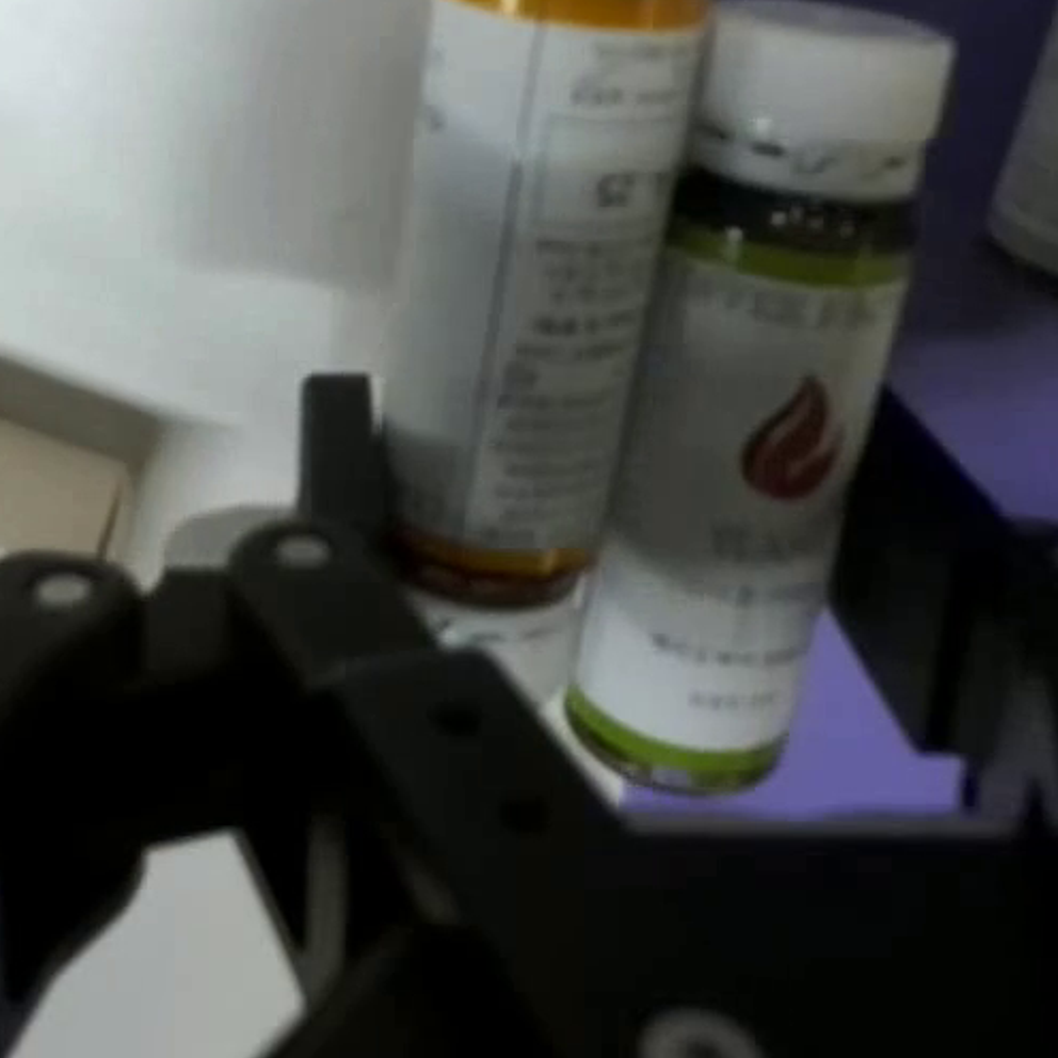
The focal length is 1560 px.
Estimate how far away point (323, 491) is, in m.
0.139
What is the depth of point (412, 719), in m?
0.096
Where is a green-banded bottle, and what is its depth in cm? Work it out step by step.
Location: (758, 419)
Edges: (636, 375), (868, 425)
Size in pixels = sqrt((868 - 636)^2 + (425 - 375)^2) = 237 px
Physical size ≈ 2.2 cm
Depth = focal length * physical size / size in pixels = 1560 * 2.2 / 237 = 14.5 cm
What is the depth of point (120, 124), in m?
0.183
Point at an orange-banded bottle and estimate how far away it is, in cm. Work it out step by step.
Location: (544, 248)
Edges: (401, 232), (653, 275)
Size in pixels = sqrt((653 - 401)^2 + (275 - 232)^2) = 256 px
Physical size ≈ 2.3 cm
Depth = focal length * physical size / size in pixels = 1560 * 2.3 / 256 = 14.0 cm
